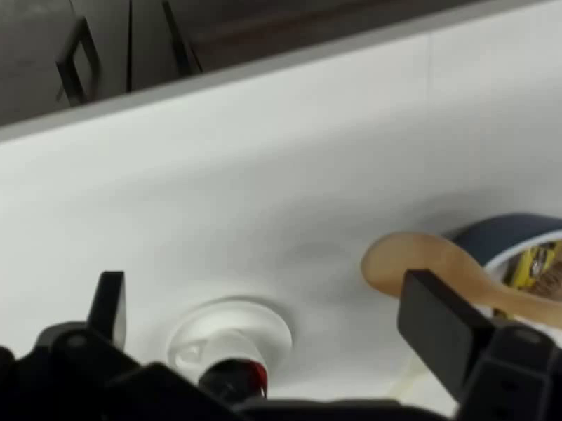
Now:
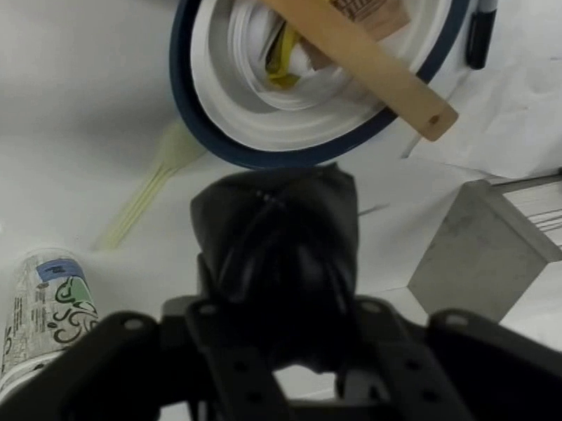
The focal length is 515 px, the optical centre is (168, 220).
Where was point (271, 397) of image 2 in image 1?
on the gripper
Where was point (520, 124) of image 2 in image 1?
out of view
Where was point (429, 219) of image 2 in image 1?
out of view
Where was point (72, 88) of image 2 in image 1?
[350, 335]
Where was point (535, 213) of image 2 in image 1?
out of view
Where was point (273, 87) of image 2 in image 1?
hidden
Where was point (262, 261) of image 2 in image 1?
moved
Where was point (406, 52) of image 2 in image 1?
out of view
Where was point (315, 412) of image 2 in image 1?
on the gripper
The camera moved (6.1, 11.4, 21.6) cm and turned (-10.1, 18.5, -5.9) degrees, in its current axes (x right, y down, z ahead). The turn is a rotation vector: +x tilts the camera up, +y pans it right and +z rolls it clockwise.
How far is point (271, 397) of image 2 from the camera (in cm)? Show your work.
In image 1: it moves with the camera, so can't triangulate
Estimated depth ≈ 8.9 cm
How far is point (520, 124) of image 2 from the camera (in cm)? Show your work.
In image 1: out of view, so can't triangulate
Estimated depth ≈ 46.2 cm
